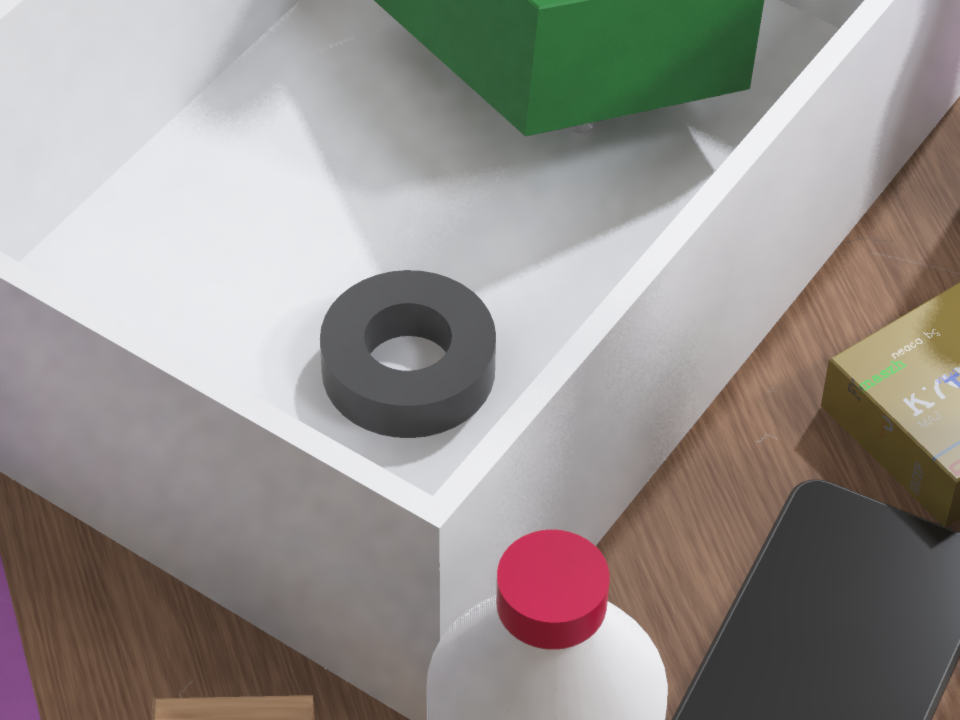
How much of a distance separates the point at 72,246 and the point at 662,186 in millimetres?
231

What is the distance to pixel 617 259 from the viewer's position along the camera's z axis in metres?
1.007

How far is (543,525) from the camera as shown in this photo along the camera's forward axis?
2.840 feet

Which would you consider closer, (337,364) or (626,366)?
(626,366)

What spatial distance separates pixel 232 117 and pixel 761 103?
21.3 cm

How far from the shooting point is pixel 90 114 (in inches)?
39.30

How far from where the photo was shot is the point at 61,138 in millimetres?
989

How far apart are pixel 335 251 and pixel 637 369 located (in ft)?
0.583

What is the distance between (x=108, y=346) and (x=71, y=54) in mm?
178

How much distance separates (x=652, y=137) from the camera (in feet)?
3.440

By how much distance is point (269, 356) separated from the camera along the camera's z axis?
0.975 m

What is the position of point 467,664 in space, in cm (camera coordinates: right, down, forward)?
(-0.3, 8.4, 72.3)

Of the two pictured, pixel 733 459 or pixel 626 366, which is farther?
pixel 733 459

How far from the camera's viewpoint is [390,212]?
1021mm

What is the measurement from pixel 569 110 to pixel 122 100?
0.571ft

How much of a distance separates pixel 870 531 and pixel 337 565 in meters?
0.201

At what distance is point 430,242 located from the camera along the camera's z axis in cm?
101.2

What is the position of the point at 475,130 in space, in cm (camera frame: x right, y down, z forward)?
(-0.2, -9.2, 105.0)

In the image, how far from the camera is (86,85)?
98.6cm

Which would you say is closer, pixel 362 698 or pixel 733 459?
pixel 362 698

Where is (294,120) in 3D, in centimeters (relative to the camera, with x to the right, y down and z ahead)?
(-7.4, -9.6, 105.2)
